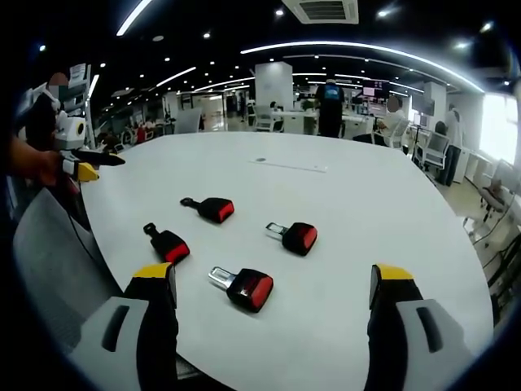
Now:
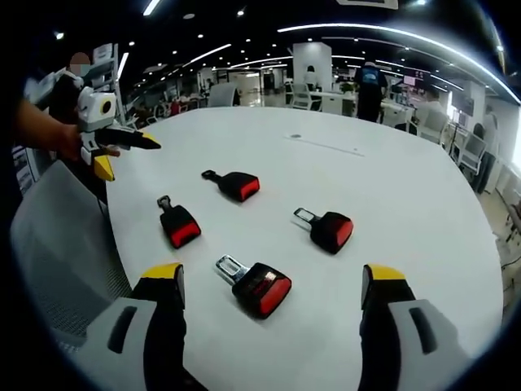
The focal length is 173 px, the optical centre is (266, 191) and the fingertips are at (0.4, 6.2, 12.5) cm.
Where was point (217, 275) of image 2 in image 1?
[211, 284]
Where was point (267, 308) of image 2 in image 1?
[258, 302]
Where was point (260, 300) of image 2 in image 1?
[251, 296]
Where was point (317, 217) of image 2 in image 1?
[286, 228]
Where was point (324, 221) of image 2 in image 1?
[292, 230]
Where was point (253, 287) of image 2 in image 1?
[243, 287]
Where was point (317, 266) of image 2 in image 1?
[291, 267]
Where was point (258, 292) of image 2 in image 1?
[248, 291]
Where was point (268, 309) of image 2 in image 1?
[258, 304]
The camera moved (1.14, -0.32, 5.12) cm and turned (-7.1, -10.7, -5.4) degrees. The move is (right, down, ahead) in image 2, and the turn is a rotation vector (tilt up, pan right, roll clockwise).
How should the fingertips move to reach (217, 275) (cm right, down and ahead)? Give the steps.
Same point in image 1: (211, 284)
Lens distortion: too large to triangulate
Estimated depth ~ 18.9 cm
Right of the camera ~ -6.0 cm
Down from the camera ~ 10.4 cm
From the fingertips = (right, down, depth) - fingertips = (-6.0, 10.4, 18.9) - (0.4, 6.2, 12.5) = (-6.4, 4.2, 6.4) cm
Between the fingers? no
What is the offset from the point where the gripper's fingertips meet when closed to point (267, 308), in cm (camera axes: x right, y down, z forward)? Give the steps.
Same point in image 1: (258, 302)
Lens distortion: significant, but it mostly cancels in the depth
Without the rotation = (258, 302) rotated by (7.1, 10.7, 5.4) degrees = (281, 274)
Parallax in y = 274 - 308 = -34 px
Pixels from centre = 274 - 191 = 83 px
Depth = (focal length * move down - pixels from centre * move ahead) / parallax = (173 * (-0.32) - 83 * 5.12) / (-34) = (-55.36 - 424.96) / (-34) = -480.32 / (-34) = 14.1 cm
Right of the camera ~ 0.1 cm
Down from the camera ~ 11.4 cm
From the fingertips = (right, down, depth) - fingertips = (0.1, 11.4, 14.1) - (0.4, 6.2, 12.5) = (-0.3, 5.2, 1.6) cm
Between the fingers? no
